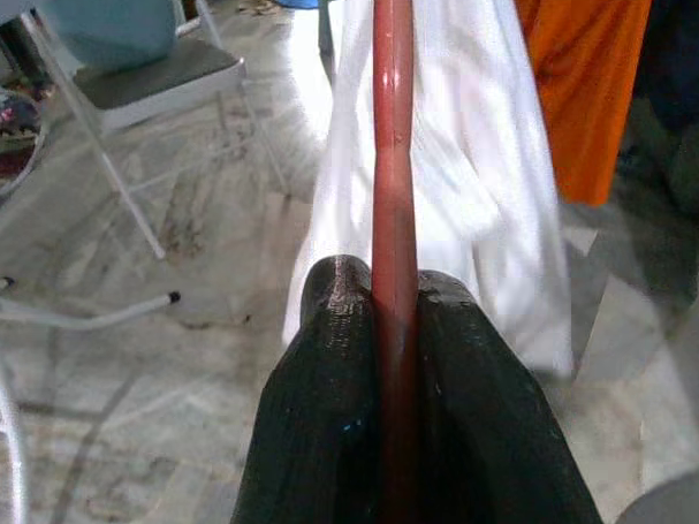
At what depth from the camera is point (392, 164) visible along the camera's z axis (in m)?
0.093

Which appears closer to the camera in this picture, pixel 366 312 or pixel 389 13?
pixel 366 312

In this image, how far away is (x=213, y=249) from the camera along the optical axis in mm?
1247

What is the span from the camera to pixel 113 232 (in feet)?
4.398

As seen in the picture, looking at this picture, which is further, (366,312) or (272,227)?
(272,227)

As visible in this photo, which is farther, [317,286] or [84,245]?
[84,245]

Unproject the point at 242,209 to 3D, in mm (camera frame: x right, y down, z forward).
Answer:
(-311, -155, 1358)

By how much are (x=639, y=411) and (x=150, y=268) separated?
3.778 ft

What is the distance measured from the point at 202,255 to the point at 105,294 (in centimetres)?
25.1

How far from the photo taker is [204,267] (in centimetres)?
120.1

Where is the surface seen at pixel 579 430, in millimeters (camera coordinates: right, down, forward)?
(431, 314, 868)

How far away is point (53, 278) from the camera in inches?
48.47

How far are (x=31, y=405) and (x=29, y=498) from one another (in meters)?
0.195

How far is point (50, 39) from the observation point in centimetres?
113.6

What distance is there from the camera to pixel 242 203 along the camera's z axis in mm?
1376

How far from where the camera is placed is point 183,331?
106.0cm

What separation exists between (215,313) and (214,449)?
32.4cm

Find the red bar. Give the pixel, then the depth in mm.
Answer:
[393, 156], 93 mm
